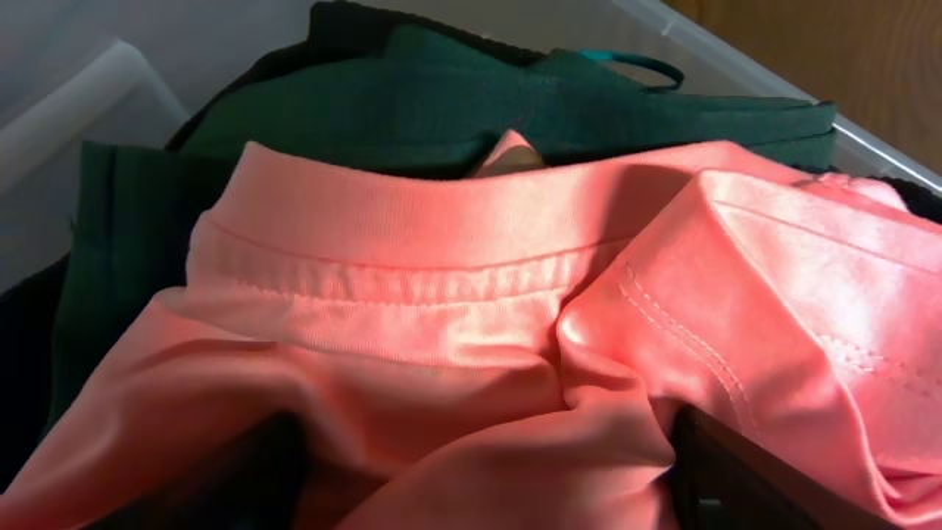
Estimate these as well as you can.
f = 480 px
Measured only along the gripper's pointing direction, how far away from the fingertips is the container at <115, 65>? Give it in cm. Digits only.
19.5
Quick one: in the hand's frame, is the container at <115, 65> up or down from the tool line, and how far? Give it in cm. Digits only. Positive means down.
-5.8
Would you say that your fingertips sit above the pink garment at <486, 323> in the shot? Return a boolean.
false
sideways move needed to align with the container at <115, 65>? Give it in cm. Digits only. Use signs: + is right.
-18.6
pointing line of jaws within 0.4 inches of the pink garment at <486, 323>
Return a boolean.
false
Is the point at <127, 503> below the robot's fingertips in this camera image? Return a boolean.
true
